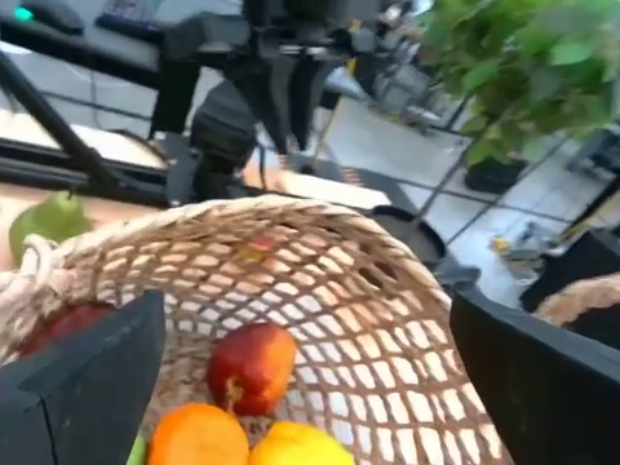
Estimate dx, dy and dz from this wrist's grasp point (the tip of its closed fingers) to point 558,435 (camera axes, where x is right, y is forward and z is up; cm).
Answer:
(4.2, -3.4, -1.6)

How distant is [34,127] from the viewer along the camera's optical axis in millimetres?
578

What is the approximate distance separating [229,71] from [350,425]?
31.6 centimetres

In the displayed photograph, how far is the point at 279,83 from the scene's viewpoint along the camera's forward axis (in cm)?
31.5

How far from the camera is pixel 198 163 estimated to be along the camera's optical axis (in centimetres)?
57.5

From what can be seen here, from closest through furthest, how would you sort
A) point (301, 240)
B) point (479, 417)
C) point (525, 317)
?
point (525, 317)
point (479, 417)
point (301, 240)

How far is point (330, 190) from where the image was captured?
820 mm

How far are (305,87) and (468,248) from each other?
2.805m

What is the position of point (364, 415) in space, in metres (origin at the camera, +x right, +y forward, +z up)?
(0.047, 0.367, -0.159)

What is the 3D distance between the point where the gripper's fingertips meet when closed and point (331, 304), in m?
0.267

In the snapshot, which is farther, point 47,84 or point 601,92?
point 47,84

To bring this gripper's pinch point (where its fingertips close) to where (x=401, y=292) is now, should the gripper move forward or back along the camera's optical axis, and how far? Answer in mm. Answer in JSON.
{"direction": "forward", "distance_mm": 185}

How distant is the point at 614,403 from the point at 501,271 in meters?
3.056

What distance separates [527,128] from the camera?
1.497 ft

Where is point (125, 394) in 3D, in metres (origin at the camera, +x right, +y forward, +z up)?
(-0.036, 0.078, -0.032)

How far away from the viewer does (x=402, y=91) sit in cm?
496.0

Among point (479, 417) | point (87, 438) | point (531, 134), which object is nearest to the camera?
point (87, 438)

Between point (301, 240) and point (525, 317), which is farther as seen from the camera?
point (301, 240)

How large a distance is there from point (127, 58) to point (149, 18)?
0.137 m

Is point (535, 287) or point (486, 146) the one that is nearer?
point (486, 146)

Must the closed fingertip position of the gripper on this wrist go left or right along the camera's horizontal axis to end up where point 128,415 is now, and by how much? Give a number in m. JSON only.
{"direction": "left", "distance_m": 0.038}

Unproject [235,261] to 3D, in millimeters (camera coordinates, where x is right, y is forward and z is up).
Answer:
(-65, 361, -25)

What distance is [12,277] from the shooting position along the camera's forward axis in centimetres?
14.2

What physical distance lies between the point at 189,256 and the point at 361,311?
15.2cm

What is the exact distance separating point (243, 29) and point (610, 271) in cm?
233.8

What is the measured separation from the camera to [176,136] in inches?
26.41

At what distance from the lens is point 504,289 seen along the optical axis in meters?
2.663
